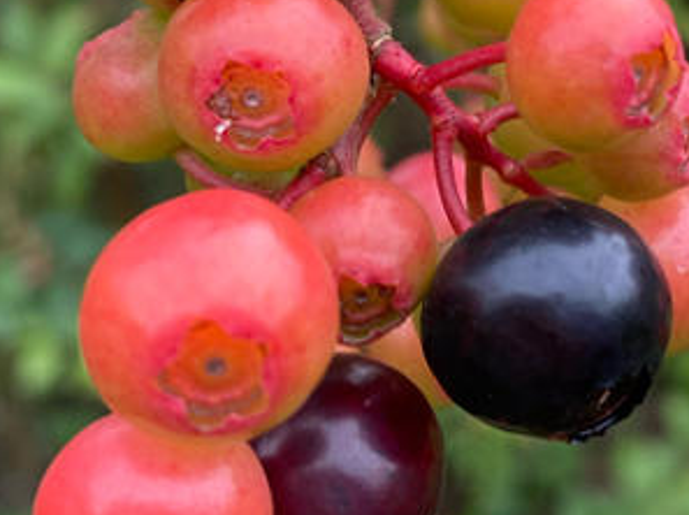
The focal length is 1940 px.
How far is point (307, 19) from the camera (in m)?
0.081
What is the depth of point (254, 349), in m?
0.075
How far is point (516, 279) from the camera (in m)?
0.079
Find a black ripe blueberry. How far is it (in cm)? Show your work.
Location: (548, 318)
Opposite edges: (423, 339), (671, 300)
Size in pixels = sqrt((671 - 423)^2 + (339 - 300)^2) = 251 px
Physical size: about 1.0 cm
Depth = focal length * physical size / size in pixels = 1940 * 1.0 / 251 = 7.7 cm
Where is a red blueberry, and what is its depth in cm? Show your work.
Location: (209, 314)
Opposite edges: (84, 356), (332, 277)
Size in pixels = sqrt((332 - 84)^2 + (356 - 277)^2) = 260 px
Physical size: about 1.0 cm
Depth = focal length * physical size / size in pixels = 1940 * 1.0 / 260 = 7.5 cm
